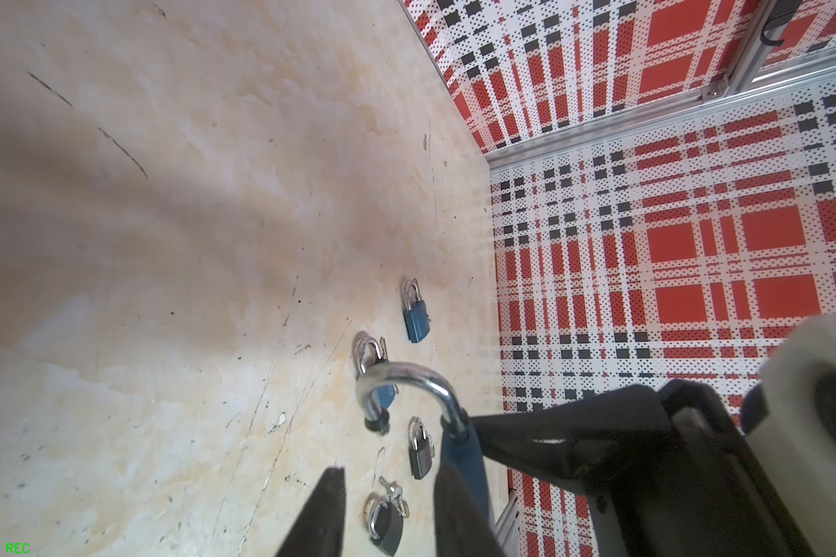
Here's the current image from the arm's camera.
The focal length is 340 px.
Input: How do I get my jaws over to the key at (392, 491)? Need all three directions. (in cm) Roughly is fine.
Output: 1 centimetre right, 21 centimetres down and 14 centimetres forward
